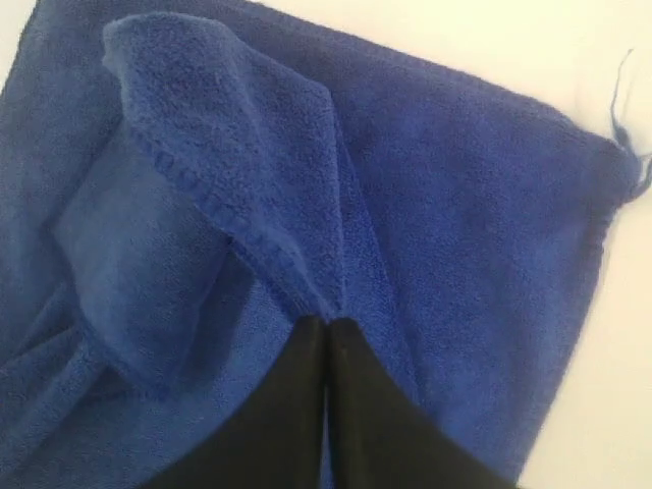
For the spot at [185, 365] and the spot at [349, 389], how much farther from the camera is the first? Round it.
13 centimeters.

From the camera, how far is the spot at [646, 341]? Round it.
19 centimeters.

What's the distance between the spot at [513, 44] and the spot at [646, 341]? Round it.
12 centimeters.

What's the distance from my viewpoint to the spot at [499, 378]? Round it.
19 centimeters.

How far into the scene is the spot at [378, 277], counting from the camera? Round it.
20 centimeters.

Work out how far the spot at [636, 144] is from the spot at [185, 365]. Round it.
20 centimeters.

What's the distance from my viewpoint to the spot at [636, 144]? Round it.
19 centimeters.

